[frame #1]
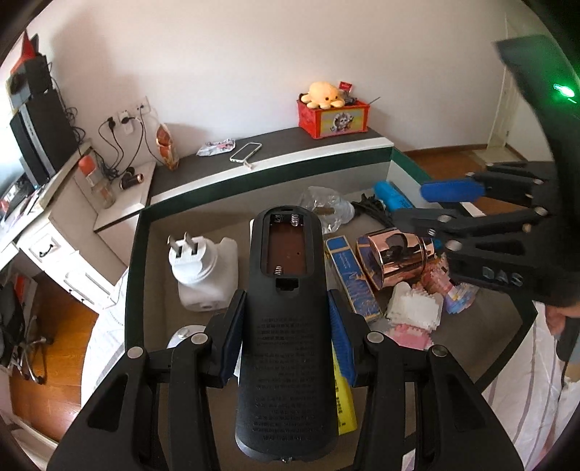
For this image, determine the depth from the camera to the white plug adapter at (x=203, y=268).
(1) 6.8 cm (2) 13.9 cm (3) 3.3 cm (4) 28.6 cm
(2)

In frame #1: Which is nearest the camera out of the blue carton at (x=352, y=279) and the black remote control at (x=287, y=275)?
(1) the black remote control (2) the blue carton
(1)

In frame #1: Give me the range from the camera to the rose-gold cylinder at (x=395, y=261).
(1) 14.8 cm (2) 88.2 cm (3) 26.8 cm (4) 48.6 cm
(1)

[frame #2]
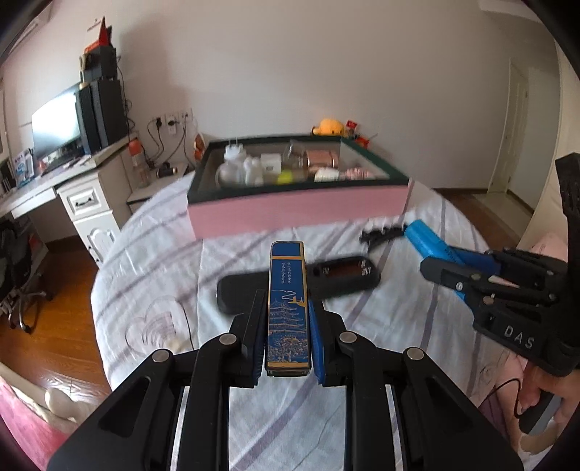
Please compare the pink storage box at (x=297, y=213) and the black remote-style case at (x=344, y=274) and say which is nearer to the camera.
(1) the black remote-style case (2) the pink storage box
(1)

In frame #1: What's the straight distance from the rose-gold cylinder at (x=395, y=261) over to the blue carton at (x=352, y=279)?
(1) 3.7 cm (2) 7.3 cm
(1)

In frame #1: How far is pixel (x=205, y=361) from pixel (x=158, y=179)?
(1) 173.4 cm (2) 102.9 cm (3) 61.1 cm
(2)

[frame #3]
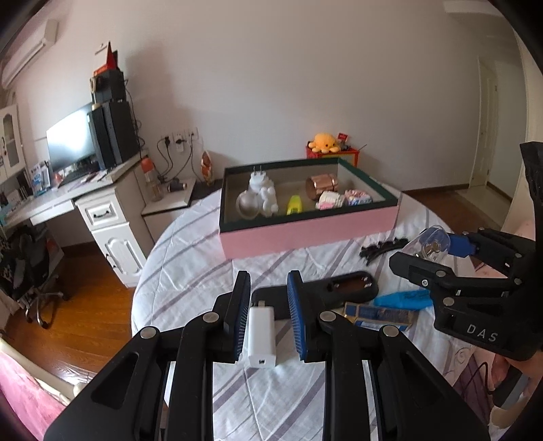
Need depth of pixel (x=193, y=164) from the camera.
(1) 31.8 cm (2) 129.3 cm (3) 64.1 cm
(2)

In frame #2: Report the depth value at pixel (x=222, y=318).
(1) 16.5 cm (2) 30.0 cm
(1)

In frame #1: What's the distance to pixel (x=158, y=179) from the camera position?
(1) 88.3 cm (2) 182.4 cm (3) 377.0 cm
(1)

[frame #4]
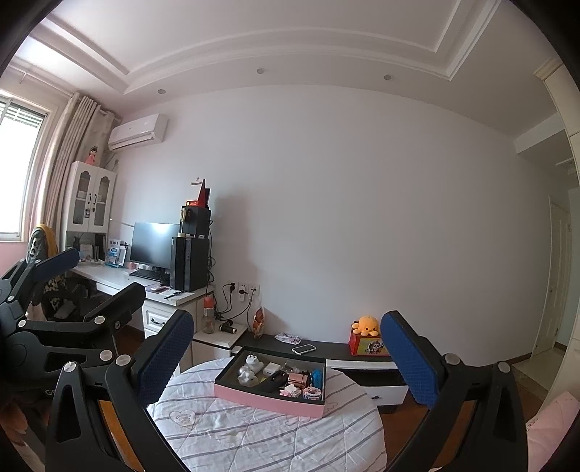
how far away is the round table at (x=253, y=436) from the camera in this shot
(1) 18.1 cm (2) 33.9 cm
(2)

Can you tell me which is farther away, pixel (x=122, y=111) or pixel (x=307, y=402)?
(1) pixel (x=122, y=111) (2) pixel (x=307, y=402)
(1)

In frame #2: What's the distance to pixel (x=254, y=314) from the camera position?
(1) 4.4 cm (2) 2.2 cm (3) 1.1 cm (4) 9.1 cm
(4)

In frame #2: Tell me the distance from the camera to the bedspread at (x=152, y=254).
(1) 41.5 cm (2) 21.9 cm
(2)

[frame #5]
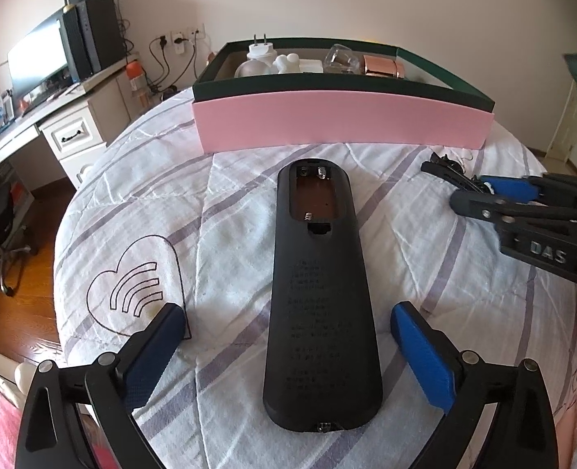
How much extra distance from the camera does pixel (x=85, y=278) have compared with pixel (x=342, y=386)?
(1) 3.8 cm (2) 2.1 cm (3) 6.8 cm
(1)

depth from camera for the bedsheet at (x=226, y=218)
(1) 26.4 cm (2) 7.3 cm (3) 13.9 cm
(3)

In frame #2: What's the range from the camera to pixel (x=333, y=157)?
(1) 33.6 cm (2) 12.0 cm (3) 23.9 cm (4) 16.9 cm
(1)

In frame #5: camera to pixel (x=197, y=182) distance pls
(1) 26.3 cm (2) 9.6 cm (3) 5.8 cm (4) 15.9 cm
(4)

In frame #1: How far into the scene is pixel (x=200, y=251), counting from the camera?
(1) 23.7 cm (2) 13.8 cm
(2)

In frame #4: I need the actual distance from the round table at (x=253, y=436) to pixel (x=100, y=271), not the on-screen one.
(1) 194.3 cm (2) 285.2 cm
(1)

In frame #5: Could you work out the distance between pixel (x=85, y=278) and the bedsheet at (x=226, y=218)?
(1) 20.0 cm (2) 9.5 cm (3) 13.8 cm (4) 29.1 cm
(2)

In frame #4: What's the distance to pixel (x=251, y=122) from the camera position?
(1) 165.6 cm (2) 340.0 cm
(1)

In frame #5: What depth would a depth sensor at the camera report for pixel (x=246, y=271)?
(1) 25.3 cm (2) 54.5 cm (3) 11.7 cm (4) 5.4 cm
(3)

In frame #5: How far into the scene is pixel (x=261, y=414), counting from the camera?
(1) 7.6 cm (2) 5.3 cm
(1)

